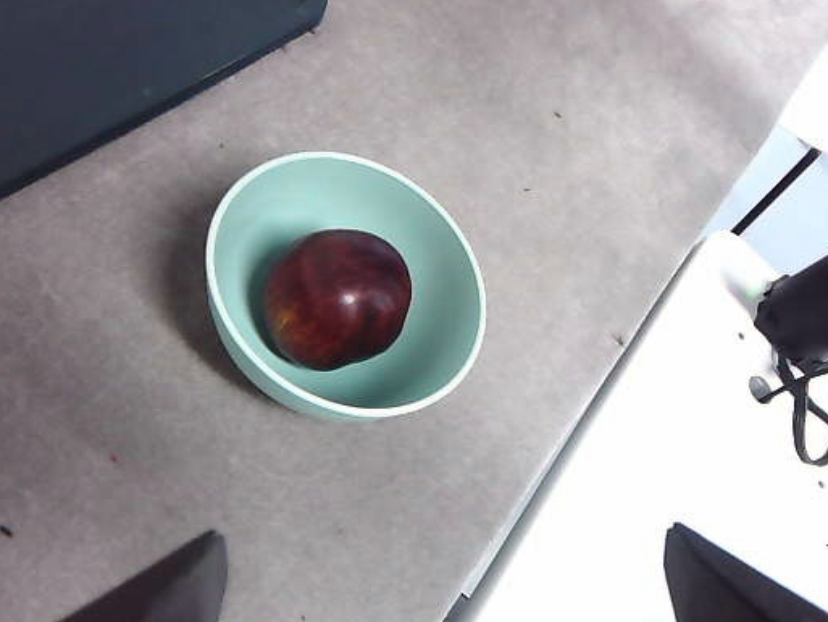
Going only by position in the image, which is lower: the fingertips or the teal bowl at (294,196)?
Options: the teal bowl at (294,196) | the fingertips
the fingertips
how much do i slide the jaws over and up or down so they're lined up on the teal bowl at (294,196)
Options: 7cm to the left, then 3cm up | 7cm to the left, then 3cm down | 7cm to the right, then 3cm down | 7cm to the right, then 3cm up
7cm to the left, then 3cm up
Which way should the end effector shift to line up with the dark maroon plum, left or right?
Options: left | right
left
